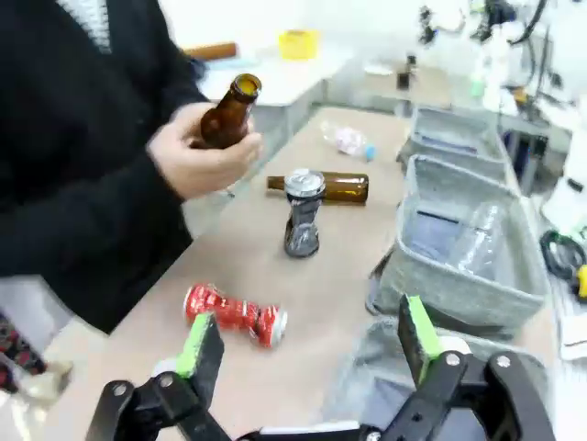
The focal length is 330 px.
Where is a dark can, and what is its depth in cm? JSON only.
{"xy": [304, 184], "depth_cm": 44.1}
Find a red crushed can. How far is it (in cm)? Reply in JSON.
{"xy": [263, 322], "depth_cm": 36.9}
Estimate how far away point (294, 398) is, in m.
0.34
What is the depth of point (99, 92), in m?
0.35
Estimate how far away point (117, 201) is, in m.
0.32
